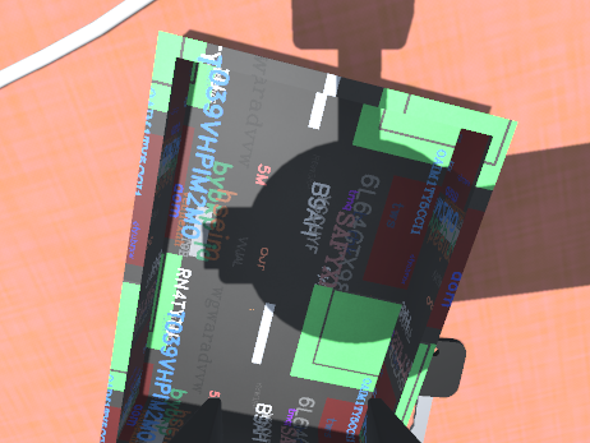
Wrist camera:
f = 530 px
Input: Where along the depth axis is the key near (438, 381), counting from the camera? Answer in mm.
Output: 219 millimeters
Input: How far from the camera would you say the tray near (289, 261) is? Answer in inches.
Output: 8.0 inches
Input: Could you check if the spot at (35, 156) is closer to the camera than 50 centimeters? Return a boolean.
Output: true
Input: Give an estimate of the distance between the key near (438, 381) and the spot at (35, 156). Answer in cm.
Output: 18.2 centimeters
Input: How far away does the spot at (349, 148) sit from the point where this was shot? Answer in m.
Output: 0.191 meters
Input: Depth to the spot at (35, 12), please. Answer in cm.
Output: 18.0 centimeters
